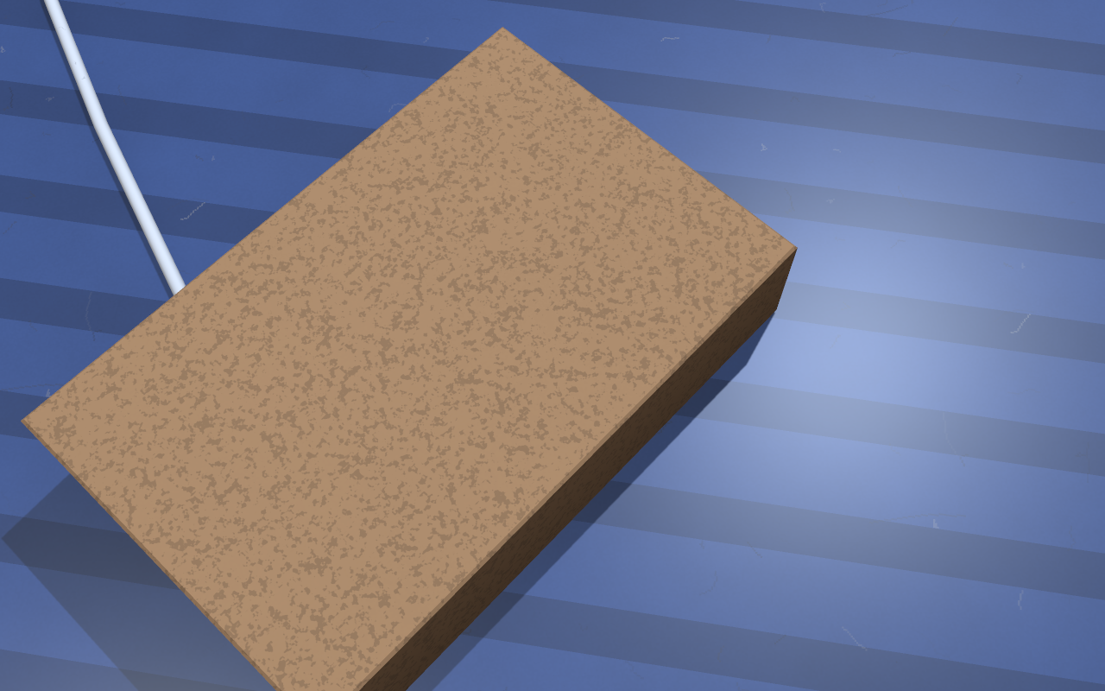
Are the camera and pixel (207, 566) separated by more than 0.68 metres? Return a boolean.
False

How far is the box at (416, 371) from me, looking through this camera? (Unit: meters)
0.296 metres.

So how far away from us is pixel (397, 226) in this picture? (Unit: meters)
0.314 metres.

What's the 3D distance the box at (416, 371) to pixel (1035, 510)? (Unit: meters)
0.160 metres.

Pixel (621, 661) is how far from pixel (750, 522)? (Unit: meters)
0.048 metres.

Is the gap between the camera and pixel (750, 522) smaller than 0.7 metres? Return a boolean.
True

What's the depth to pixel (1035, 510)? (Unit: meters)
0.317 metres.

